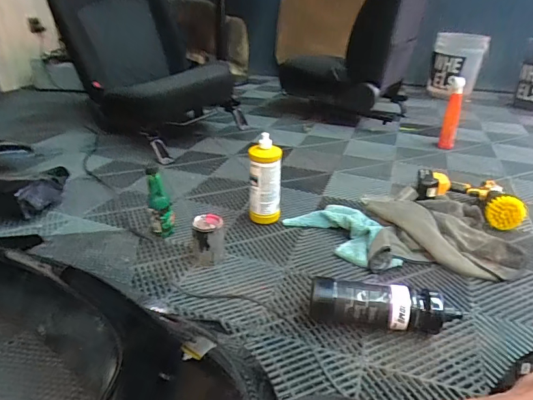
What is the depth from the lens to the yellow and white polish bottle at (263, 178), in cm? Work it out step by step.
Edge pixels: (265, 132), (265, 224)
Actual size across the view ~ 24.3 cm
Apparent size = 224 - 132 = 92 px
Focal length ~ 380 px
Distance from the camera = focal length * actual size / apparent size = 380 * 24.3 / 92 = 100.4 cm
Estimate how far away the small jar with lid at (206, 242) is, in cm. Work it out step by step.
Edge pixels: (208, 213), (208, 265)
Actual size across the view ~ 12.1 cm
Apparent size = 265 - 213 = 52 px
Distance from the camera = focal length * actual size / apparent size = 380 * 12.1 / 52 = 88.4 cm
